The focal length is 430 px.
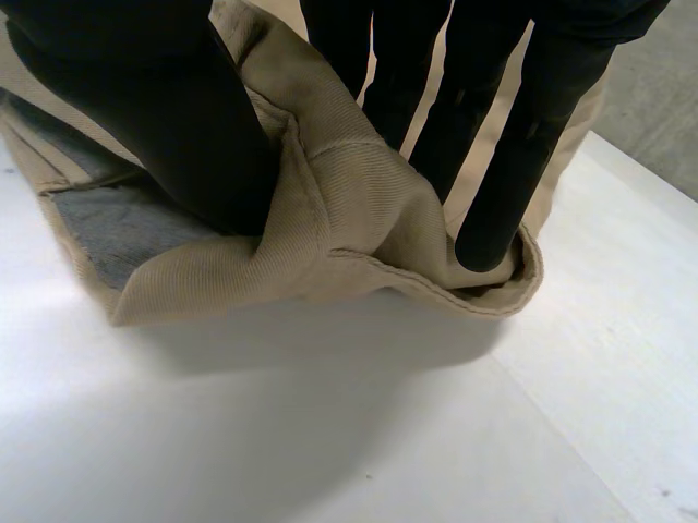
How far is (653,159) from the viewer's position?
1.857ft

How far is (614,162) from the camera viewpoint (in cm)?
53.3

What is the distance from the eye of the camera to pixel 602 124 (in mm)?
607
